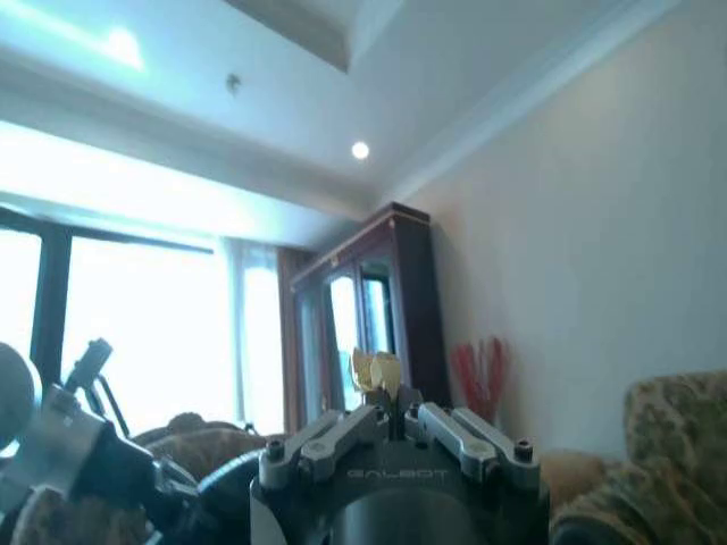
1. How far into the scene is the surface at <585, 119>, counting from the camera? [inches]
Close to 82.3 inches.
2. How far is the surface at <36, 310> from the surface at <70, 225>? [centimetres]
Somewhere around 56.0 centimetres.
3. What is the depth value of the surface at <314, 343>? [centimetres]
Somewhere near 346.3 centimetres.
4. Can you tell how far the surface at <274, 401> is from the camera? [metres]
About 3.517 metres from the camera.
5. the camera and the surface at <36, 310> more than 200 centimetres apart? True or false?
true
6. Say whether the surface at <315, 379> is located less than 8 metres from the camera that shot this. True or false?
true
